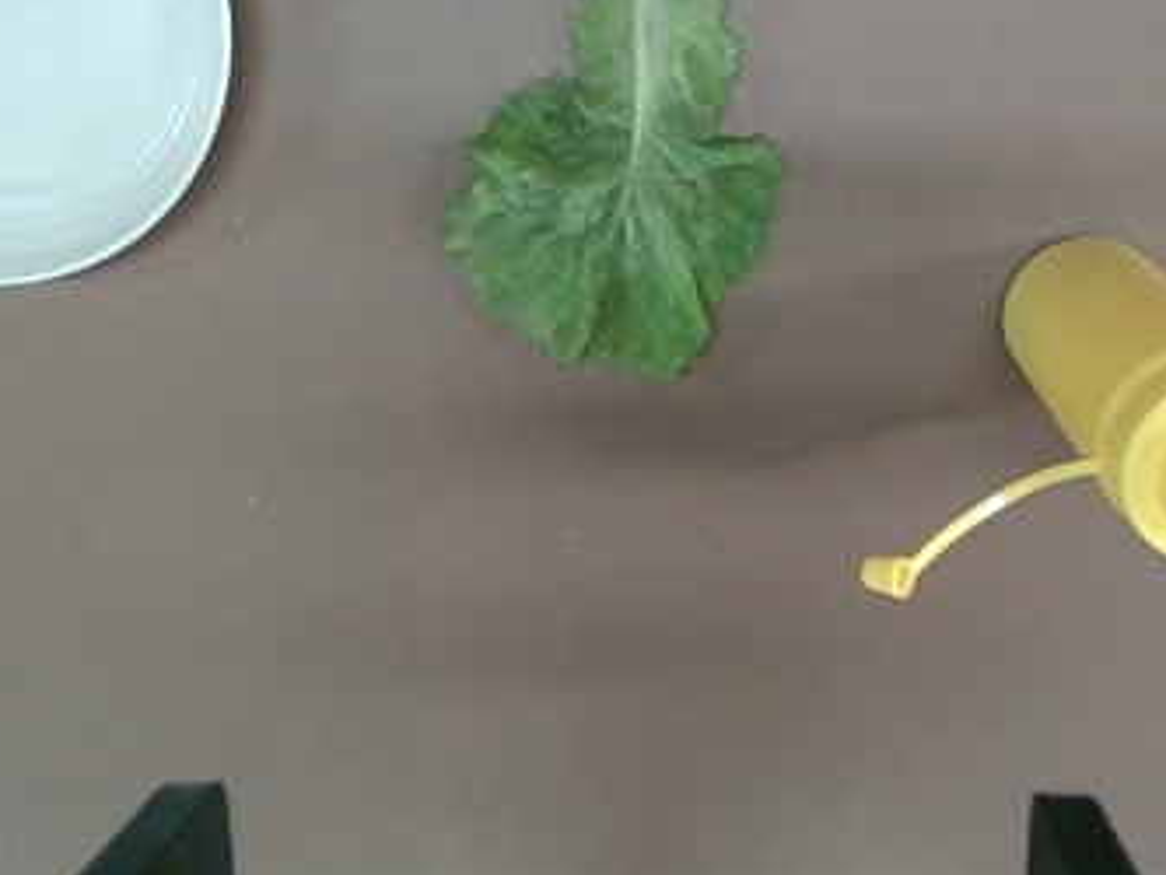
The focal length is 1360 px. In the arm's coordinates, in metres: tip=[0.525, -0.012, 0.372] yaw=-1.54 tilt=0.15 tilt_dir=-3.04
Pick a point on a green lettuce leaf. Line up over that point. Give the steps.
Green lettuce leaf: pixel (611, 215)
Where the gripper would land: (683, 238)
Gap right in the picture ≈ -0.027 m
Gap up in the picture ≈ 0.010 m
Picture right, in the arm's axes = (cos(yaw), sin(yaw)) = (cos(-1.54), sin(-1.54)) = (0.031, -1.000)
Picture up, in the arm's axes = (-sin(yaw), cos(yaw)) = (1.000, 0.031)
Move = gap right · picture right + gap up · picture up = -0.027 · (0.031, -1.000) + 0.010 · (1.000, 0.031) = (0.009, 0.027) m
Goal = tip + move = (0.525, -0.012) + (0.009, 0.027) = (0.534, 0.015) m
Length of the move = √(0.009² + 0.027²) = 0.028 m
Lined up before the move (within 0.02 m)? 0.028 ≥ 0.02, so no
